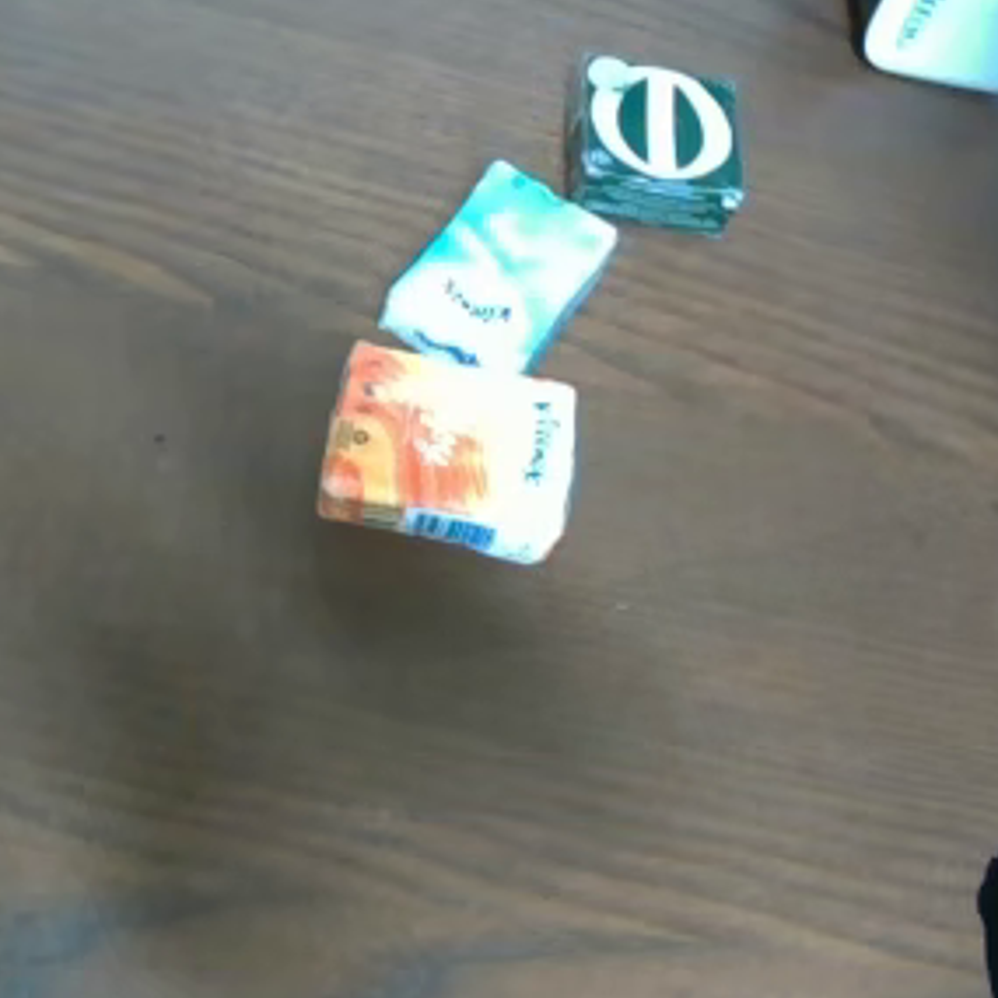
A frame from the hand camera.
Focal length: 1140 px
Q: how far is it the orange snack packet near (446,467) to the small barcode near (470,534)
A: ~22 mm
Q: Would a 43 mm slot accommodate the orange snack packet widthwise? Write 1 for yes and 0 for no.
A: 0
